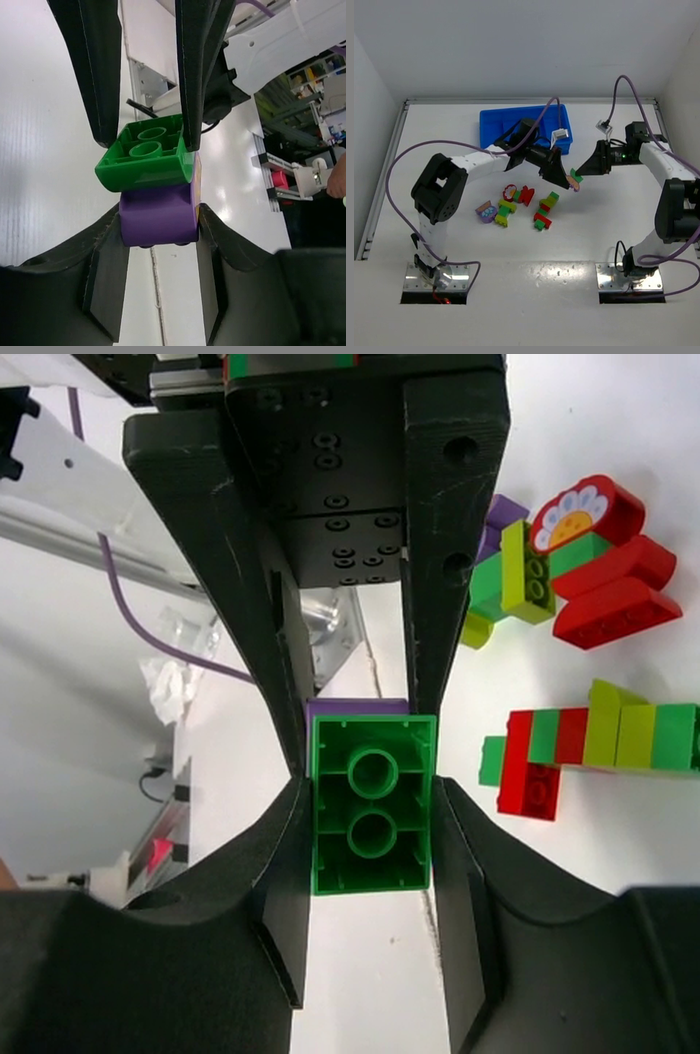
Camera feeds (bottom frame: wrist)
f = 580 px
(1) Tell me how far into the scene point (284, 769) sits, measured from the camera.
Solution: Roughly 680 mm
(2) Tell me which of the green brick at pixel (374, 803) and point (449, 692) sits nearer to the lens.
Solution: The green brick at pixel (374, 803)
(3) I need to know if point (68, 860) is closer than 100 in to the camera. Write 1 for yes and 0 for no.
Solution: 1
